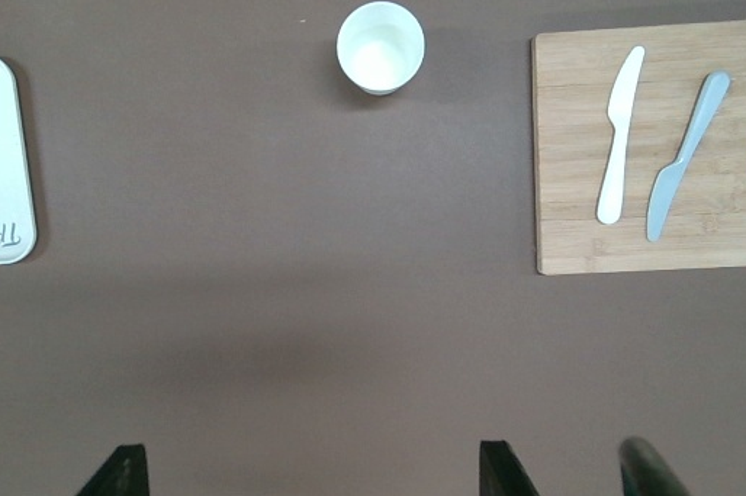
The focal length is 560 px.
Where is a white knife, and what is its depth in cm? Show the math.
Location: (626, 84)
Edges: (605, 222), (630, 51)
Size in pixels = √((630 - 605)² + (222 - 51)²) = 173 px
Actual size ≈ 16.8 cm
Depth = focal length · actual size / size in pixels = 560 · 16.8 / 173 = 54.4 cm
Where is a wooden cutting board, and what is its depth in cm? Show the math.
Location: (735, 215)
Edges: (669, 26), (679, 267)
Size in pixels = √((679 - 669)² + (267 - 26)²) = 241 px
Actual size ≈ 23.6 cm
Depth = focal length · actual size / size in pixels = 560 · 23.6 / 241 = 54.8 cm
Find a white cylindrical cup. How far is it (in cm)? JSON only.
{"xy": [380, 39], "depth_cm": 55.7}
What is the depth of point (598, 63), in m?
0.545
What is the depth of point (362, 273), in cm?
58.5
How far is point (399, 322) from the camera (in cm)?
58.7
